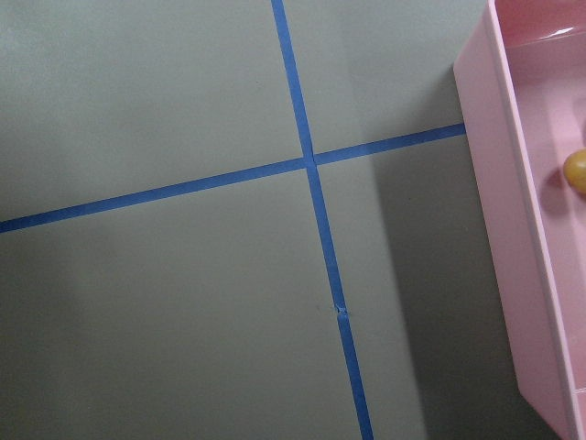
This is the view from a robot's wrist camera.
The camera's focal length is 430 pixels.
The point at (5, 252) has a depth from the camera of 38.7 cm.
The point at (295, 39) has a depth from the camera of 37.7 cm.
The point at (101, 408) has a depth from the camera of 38.2 cm.
The point at (96, 119) has a depth from the camera of 38.4 cm.
The point at (165, 274) has a depth from the camera of 38.1 cm.
The point at (477, 247) has a depth from the camera of 36.9 cm.
From the viewpoint of this photo, the point at (350, 347) is 37.3 cm away.
